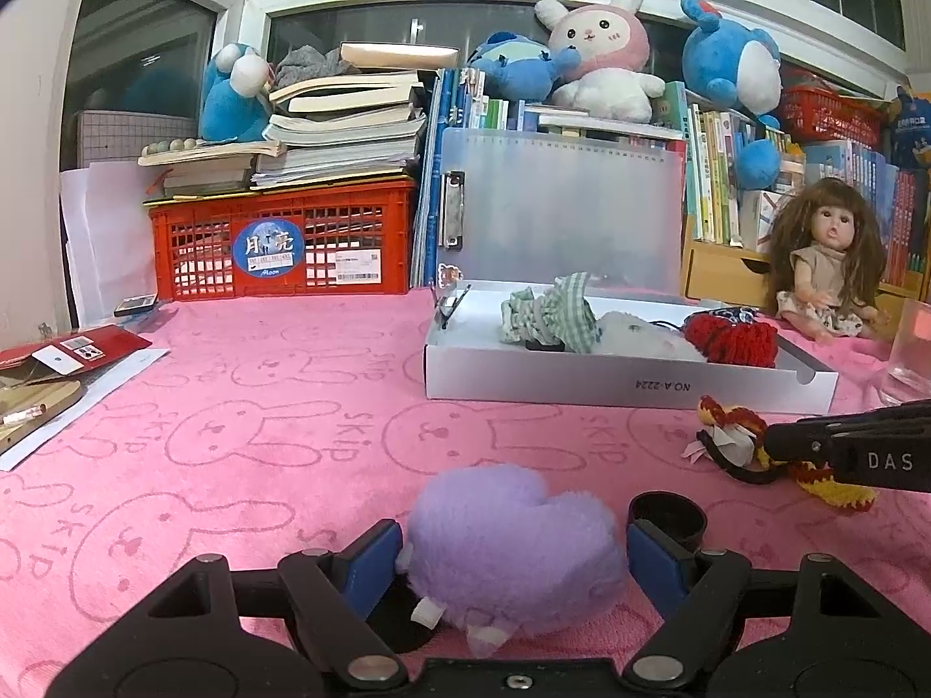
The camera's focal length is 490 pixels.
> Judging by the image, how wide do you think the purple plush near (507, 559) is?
Maybe 0.061 m.
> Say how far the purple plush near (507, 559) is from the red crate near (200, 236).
Approximately 0.641 m.
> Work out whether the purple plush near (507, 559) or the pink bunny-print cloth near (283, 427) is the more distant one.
The pink bunny-print cloth, it's more distant.
